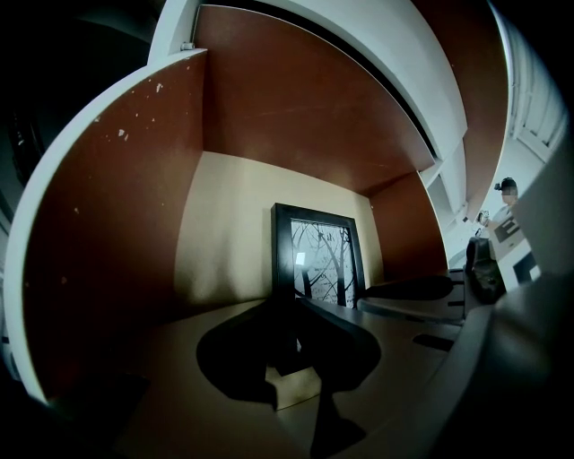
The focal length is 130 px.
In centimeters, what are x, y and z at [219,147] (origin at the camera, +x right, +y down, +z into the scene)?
(-7.0, -8.7, 12.1)

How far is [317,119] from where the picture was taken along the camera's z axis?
0.10 m

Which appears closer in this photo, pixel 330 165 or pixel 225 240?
pixel 225 240

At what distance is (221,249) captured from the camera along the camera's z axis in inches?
4.09

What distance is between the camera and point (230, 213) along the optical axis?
0.12 meters

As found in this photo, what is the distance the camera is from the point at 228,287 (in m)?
0.10

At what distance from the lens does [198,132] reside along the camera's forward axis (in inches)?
3.55

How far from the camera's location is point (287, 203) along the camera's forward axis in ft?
0.48

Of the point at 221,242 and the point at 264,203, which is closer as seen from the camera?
the point at 221,242

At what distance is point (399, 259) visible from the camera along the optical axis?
0.17 meters

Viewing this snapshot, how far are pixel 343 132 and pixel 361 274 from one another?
6.24 inches

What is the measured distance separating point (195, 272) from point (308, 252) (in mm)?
99

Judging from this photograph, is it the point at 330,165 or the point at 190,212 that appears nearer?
the point at 190,212

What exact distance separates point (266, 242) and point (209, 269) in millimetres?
54

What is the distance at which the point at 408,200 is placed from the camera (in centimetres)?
16.2

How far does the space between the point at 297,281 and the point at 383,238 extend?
6.91 inches

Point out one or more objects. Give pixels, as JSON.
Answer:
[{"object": "open drawer", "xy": [117, 224]}]

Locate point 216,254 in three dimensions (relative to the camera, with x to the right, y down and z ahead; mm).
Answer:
(-56, 20, 101)
